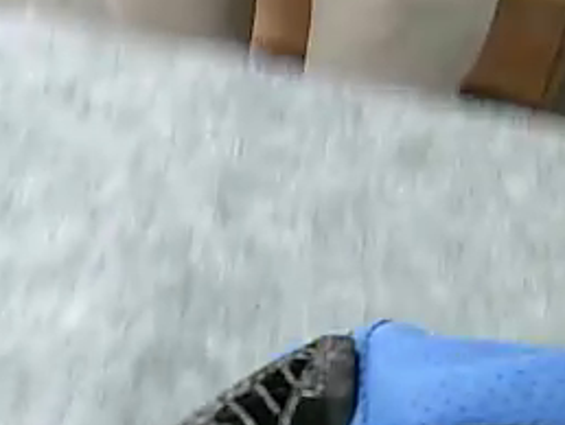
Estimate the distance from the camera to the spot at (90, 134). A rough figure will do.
I'd say 14 inches.
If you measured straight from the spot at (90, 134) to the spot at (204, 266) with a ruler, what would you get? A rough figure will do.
They're about 3 inches apart.
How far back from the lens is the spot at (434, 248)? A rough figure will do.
It's 12 inches away.
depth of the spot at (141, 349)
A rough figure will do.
I'd estimate 12 inches.
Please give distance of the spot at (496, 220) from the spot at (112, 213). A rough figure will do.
Estimated: 5 inches.
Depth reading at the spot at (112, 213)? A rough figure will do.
I'd estimate 13 inches.
